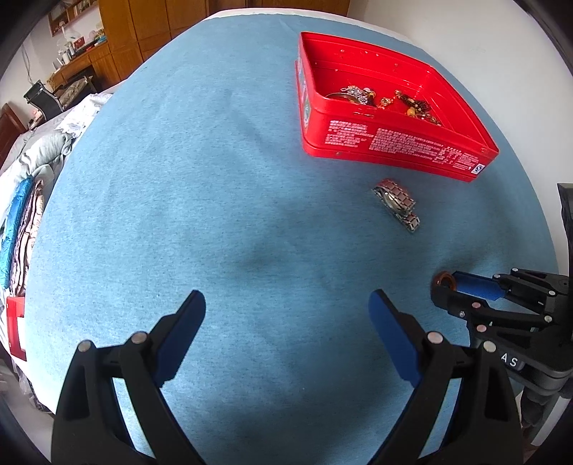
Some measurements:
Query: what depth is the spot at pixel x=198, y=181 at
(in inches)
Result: Maybe 7.0 in.
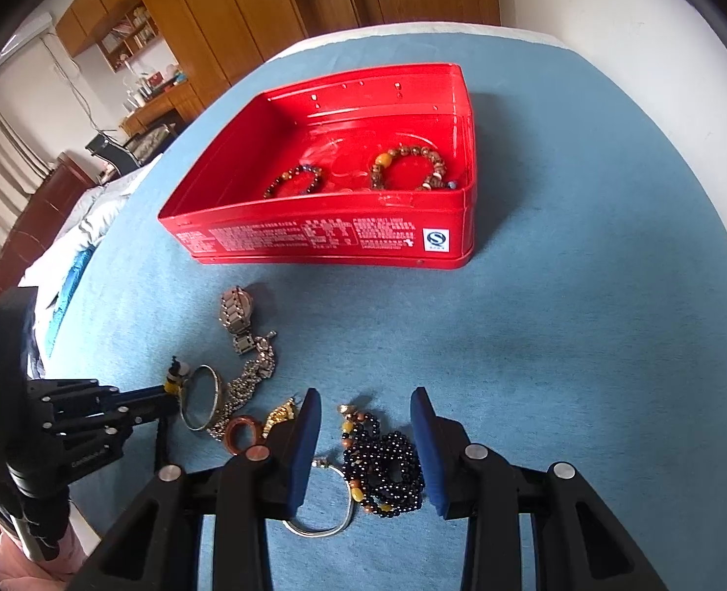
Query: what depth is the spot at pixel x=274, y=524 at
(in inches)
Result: Maybe 5.2 in.
